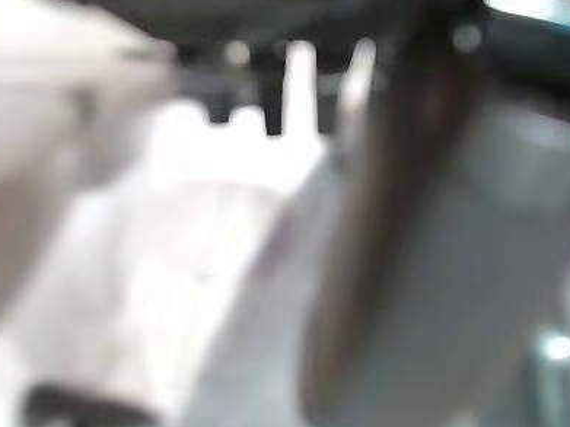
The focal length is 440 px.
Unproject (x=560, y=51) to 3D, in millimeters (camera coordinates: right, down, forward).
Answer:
(30, -18, 46)

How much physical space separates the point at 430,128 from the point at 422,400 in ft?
0.155

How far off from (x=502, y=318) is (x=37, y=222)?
0.517 ft

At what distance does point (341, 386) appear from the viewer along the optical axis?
3.20 inches

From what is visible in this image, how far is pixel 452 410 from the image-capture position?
7.4 cm

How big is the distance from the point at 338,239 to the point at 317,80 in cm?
9.1

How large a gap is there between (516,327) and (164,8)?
0.205ft

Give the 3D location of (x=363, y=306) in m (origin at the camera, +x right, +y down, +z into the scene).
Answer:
(0.012, 0.014, 0.067)

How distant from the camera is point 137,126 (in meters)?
0.291

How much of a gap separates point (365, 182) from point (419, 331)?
0.072 feet

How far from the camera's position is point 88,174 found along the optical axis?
21.5cm

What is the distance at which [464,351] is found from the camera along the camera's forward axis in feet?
0.205

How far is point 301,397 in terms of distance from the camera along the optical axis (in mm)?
97

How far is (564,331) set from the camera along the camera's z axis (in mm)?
158

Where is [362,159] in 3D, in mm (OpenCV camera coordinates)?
(11, -8, 63)

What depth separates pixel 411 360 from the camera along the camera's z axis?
67 mm

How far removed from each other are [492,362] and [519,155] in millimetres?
35

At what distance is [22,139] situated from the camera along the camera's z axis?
0.623 ft
